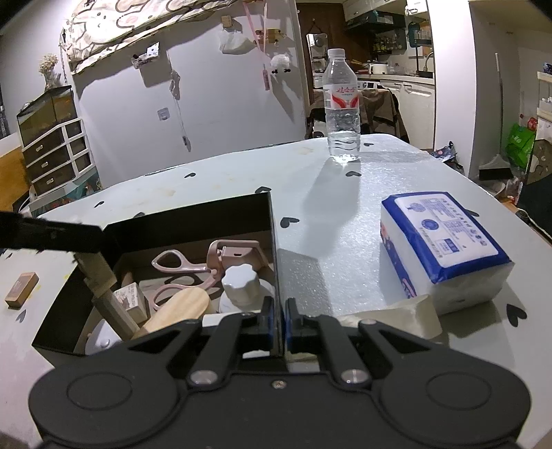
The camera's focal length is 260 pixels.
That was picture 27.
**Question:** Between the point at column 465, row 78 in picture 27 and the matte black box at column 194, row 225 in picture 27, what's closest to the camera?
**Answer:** The matte black box at column 194, row 225 in picture 27 is the nearer one.

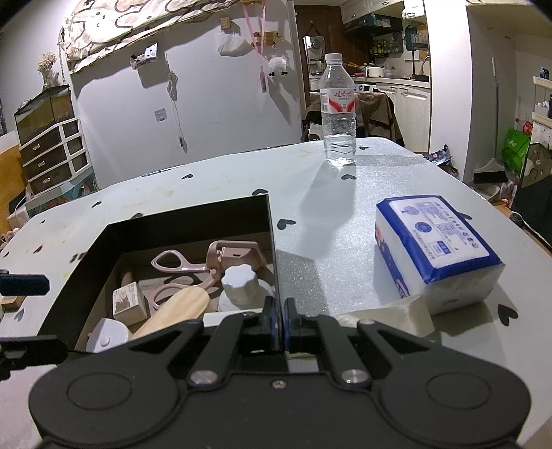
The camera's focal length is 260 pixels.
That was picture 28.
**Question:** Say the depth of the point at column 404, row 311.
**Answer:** Somewhere near 16.2 cm.

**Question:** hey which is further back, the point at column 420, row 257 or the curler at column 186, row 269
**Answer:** The curler at column 186, row 269.

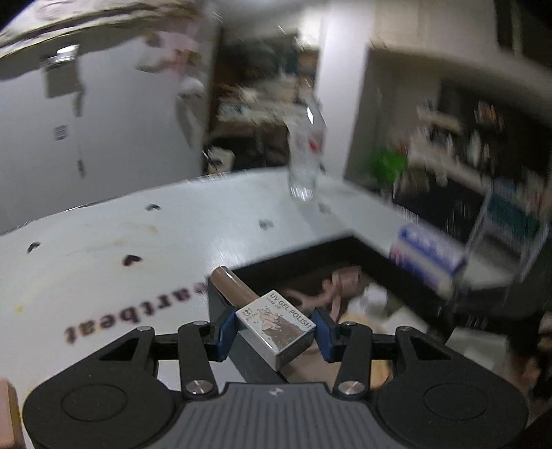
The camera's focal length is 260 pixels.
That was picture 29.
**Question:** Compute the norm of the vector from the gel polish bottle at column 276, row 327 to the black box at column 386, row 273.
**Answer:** 20.0 cm

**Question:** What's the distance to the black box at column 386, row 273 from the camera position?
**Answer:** Depth: 28.0 cm.

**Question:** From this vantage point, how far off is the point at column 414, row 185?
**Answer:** Estimated at 144.7 cm.

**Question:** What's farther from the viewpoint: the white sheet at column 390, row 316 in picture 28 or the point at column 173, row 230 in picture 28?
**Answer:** Looks like the point at column 173, row 230 in picture 28.

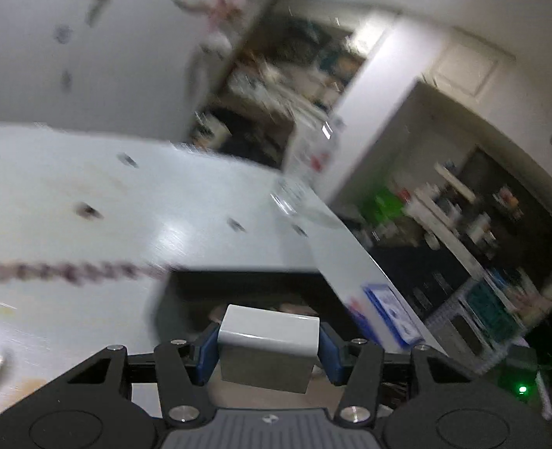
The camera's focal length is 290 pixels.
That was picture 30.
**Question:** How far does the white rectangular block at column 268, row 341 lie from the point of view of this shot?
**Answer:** The white rectangular block at column 268, row 341 sits about 11.9 cm away.

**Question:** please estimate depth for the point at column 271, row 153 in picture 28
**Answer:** Around 58.2 cm.

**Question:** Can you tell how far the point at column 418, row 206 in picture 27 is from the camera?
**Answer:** Its depth is about 20.9 cm.

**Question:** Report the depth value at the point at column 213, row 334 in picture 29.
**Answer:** Looks like 10.3 cm.

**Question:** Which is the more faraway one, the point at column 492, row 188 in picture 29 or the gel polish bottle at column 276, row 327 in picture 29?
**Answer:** The point at column 492, row 188 in picture 29, it's more distant.

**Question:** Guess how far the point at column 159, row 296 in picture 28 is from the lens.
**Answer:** I'd estimate 23.6 cm.

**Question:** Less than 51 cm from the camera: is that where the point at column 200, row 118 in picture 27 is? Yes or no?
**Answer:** No.

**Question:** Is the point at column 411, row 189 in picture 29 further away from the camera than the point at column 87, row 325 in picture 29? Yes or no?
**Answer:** Yes.

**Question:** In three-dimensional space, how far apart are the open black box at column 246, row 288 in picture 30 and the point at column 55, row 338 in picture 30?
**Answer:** Estimated: 19.3 cm.

